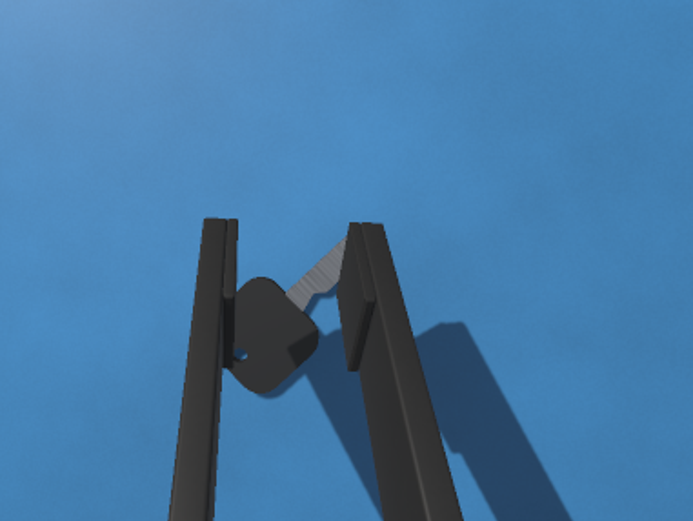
[request] Camera-to-pixel (624, 73) range? A rough figure will do. Say it as you would aloud.
[reply] fourteen centimetres
[request] Looking at this photo, what's the depth of the key near (279, 325)? A rough figure will do. Say it as you would aloud.
[reply] fifteen centimetres
[request] I need the actual distance from the key near (279, 325) to pixel (335, 376), not the on-screen one. A rough figure will do. Say it as you would aloud.
[reply] two centimetres
[request] which of pixel (593, 443) and pixel (31, 48) does the camera see from farther away
[reply] pixel (593, 443)
[request] If I'm looking through this camera, how far away is pixel (659, 24)? A rough figure will do. Say it as you would aloud.
[reply] fourteen centimetres
[request] Please report the distance between the lens and pixel (37, 124). A rough figure will do. Say it as you would aloud.
[reply] fourteen centimetres
[request] what depth is pixel (335, 376) at
A rough figure will do. Say it as you would aloud.
[reply] fifteen centimetres
